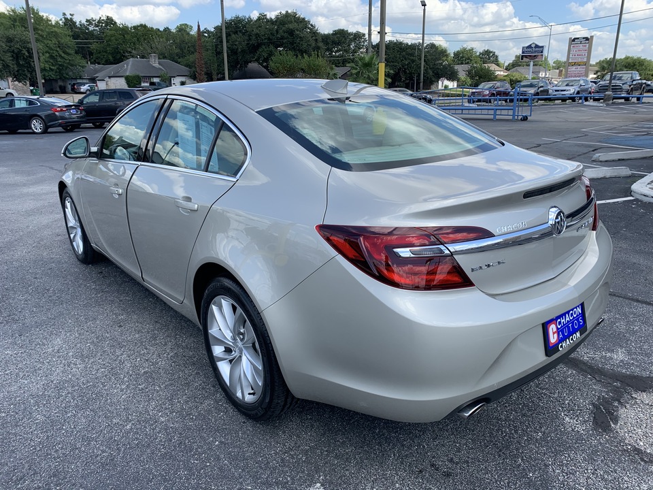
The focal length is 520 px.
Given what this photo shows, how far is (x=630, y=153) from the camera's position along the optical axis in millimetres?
10344

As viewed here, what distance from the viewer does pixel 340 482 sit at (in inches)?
85.6

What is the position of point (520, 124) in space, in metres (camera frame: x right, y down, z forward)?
(7.58, -4.68, 20.16)

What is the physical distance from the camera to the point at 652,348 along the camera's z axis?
10.4 ft

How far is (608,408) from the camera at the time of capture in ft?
8.59

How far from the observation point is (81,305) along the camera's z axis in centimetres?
397

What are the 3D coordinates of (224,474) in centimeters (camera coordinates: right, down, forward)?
(-44, 99, 224)

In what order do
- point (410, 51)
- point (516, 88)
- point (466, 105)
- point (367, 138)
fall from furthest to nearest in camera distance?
point (410, 51) → point (466, 105) → point (516, 88) → point (367, 138)

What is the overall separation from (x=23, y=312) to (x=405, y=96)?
3.18 meters

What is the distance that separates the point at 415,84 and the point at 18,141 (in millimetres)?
62769

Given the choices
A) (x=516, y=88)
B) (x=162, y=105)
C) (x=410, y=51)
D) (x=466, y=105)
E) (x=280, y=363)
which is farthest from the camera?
(x=410, y=51)

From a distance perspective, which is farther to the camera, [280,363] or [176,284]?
[176,284]

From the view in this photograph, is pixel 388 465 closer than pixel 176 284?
Yes

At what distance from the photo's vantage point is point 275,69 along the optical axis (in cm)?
5356

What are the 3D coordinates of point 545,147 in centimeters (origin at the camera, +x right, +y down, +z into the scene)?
(547, -244, 1289)

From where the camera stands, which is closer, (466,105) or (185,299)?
(185,299)

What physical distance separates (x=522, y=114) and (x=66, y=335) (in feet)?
80.6

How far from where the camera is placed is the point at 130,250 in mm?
3477

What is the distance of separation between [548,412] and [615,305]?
156 cm

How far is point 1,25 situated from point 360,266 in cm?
8940

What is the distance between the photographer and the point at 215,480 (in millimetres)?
2207

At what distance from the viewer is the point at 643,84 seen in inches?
1577

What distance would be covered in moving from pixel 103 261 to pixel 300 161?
3.32 metres
